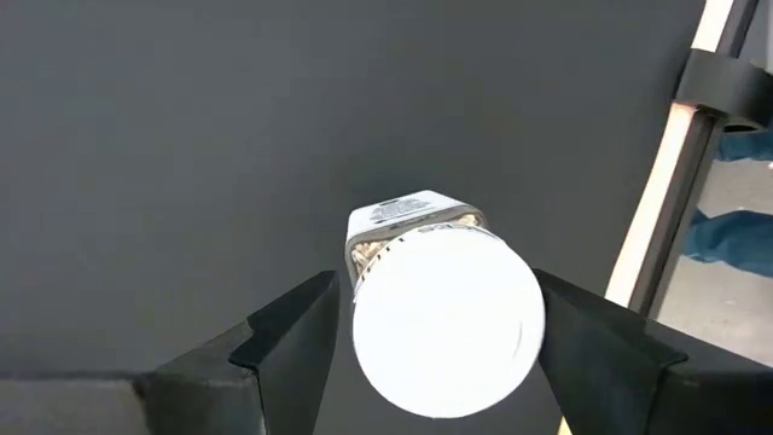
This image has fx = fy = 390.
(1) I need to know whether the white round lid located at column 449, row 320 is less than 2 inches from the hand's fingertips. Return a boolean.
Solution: True
